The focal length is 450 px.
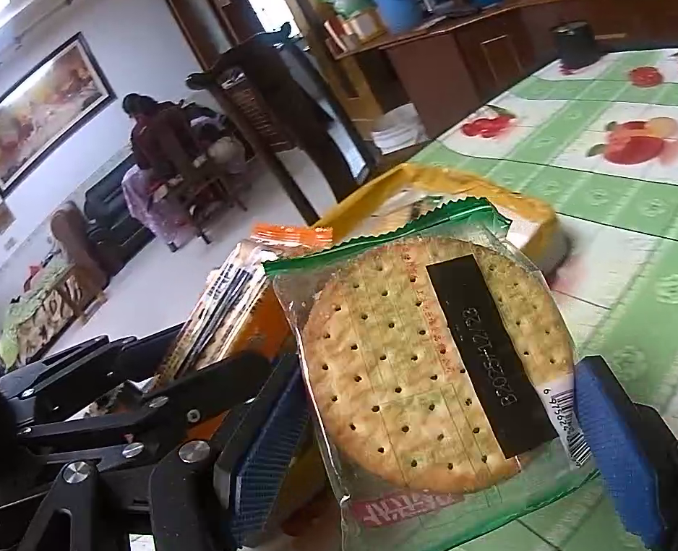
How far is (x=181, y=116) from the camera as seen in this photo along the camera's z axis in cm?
301.9

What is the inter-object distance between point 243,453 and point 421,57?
1701 millimetres

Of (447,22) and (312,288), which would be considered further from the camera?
(447,22)

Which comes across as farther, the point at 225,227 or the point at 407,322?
the point at 225,227

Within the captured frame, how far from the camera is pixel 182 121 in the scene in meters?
3.037

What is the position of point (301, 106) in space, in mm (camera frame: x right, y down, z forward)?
(-111, -437, 1115)

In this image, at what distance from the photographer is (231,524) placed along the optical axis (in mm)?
71

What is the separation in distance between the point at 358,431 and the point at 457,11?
1.623 m

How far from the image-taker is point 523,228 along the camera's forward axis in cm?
28.4

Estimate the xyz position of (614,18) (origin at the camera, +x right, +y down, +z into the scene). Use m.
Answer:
(0.745, -0.737, 0.928)

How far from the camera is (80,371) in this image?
0.592ft

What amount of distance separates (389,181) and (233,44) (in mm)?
3753

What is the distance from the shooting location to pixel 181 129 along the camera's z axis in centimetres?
304.5

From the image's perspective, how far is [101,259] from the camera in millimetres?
4115

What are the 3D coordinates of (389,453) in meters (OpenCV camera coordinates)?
(0.011, 0.043, 0.102)

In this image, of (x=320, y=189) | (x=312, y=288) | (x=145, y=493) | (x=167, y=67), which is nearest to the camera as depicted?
(x=145, y=493)

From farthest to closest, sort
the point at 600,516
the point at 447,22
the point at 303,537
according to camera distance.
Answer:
the point at 447,22
the point at 303,537
the point at 600,516

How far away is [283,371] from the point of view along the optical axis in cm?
11.0

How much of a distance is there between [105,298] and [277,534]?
4.264m

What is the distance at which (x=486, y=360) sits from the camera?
0.110 m

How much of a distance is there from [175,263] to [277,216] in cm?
107.7

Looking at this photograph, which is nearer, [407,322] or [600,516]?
[407,322]

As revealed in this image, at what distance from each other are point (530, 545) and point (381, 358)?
126 millimetres
